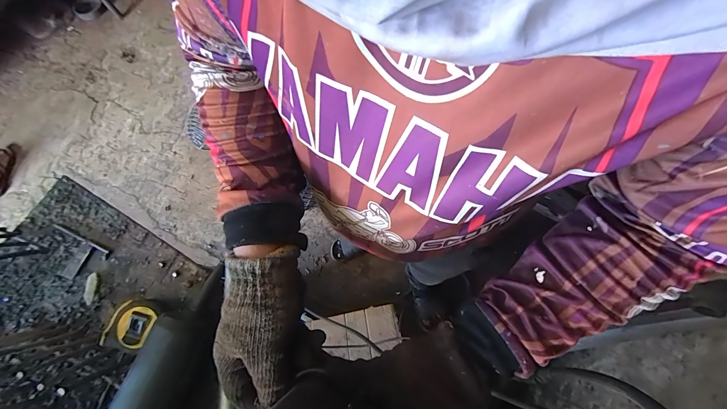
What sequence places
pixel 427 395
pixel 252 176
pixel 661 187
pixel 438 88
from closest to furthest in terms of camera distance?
pixel 438 88 < pixel 661 187 < pixel 427 395 < pixel 252 176

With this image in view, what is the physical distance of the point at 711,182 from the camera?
0.595 feet

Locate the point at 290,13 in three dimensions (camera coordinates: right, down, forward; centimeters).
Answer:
(-4.4, -11.6, 18.8)

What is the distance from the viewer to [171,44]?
169.3 cm

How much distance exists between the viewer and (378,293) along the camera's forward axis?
119.6 centimetres

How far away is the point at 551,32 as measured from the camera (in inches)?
4.56

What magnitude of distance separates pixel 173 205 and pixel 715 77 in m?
1.574

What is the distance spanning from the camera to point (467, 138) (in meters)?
0.193

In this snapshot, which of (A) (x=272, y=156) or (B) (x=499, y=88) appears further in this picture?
(A) (x=272, y=156)

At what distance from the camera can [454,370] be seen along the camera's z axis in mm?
256

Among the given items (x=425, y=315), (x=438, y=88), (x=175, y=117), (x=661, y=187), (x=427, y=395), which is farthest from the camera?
(x=175, y=117)

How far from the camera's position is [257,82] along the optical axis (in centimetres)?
30.1

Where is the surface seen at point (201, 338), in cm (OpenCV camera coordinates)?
(-16.4, 13.6, 31.5)

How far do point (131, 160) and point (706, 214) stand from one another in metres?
1.826

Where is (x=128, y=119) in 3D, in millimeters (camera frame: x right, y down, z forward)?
(-1153, -418, 1521)

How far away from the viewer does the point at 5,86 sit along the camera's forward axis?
1.555 meters

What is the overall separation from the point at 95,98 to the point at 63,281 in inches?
66.62

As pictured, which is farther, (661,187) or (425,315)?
(425,315)

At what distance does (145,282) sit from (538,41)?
437 mm

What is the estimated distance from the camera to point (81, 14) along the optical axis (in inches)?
67.86

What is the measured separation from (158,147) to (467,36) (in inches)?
66.75

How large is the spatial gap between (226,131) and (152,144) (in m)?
1.485

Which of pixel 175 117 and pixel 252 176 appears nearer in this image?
pixel 252 176
